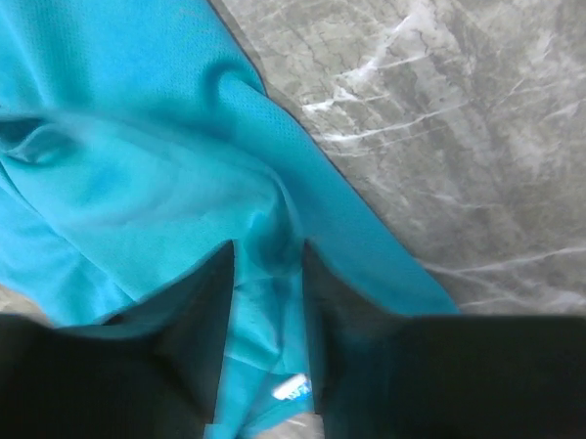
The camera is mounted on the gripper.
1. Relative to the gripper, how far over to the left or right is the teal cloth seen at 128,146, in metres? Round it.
It comes to 0.06 metres to the left.
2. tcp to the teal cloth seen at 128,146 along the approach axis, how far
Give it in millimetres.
Approx. 44 millimetres.
